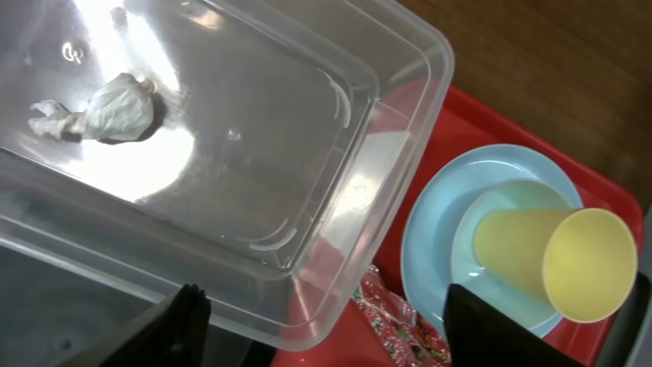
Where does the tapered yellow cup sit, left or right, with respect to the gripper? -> right
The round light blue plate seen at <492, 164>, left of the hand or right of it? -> right
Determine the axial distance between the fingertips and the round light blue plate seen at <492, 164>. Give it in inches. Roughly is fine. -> 8in
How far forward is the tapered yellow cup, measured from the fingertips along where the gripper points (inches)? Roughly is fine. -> 5in
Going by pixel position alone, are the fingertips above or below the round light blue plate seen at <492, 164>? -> below
